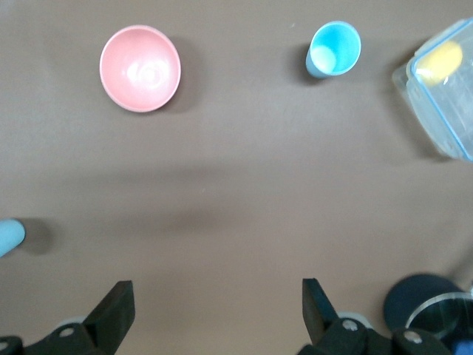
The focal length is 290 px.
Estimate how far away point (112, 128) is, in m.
0.53
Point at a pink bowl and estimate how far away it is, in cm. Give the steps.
Pixel: (140, 63)
Edge pixels: (110, 39), (169, 98)
Apparent size = √((169 - 110)² + (98 - 39)²) = 83 px
Real size ≈ 12.9 cm
Depth = focal length · real size / apparent size = 290 · 12.9 / 83 = 45.1 cm
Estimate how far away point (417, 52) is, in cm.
44.1
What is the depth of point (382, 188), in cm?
54.1
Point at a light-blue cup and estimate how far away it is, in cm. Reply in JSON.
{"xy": [334, 52], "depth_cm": 49.7}
